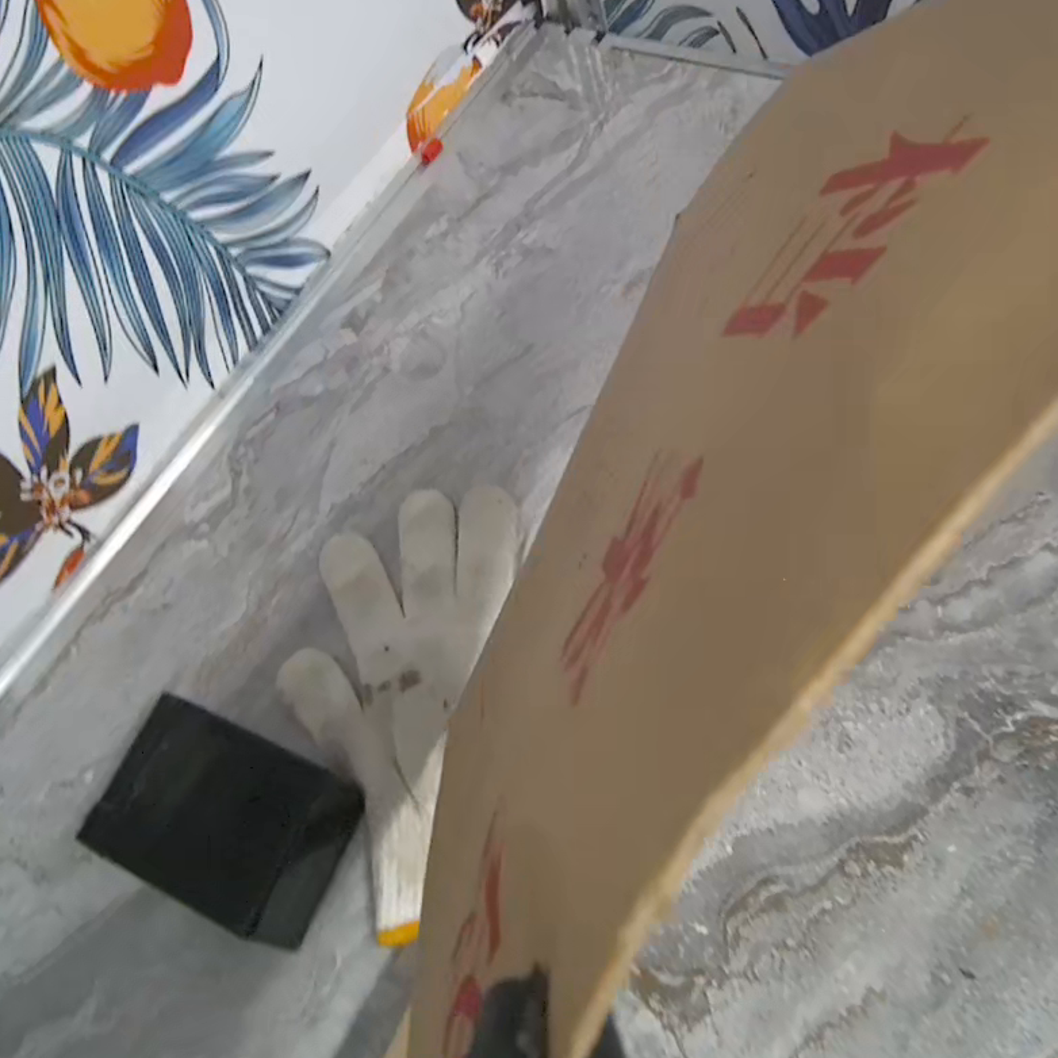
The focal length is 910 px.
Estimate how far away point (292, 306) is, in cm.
60.1
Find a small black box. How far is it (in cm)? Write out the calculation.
Location: (217, 817)
Edges: (118, 769), (331, 876)
Span in pixels = √((331 - 118)² + (876 - 769)²) = 238 px
Physical span ≈ 11.0 cm
Distance = focal length × physical span / span in pixels = 910 × 11.0 / 238 = 42.1 cm
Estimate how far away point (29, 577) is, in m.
0.517
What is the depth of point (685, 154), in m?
0.581
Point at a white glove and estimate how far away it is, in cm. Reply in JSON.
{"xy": [379, 727], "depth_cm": 43.3}
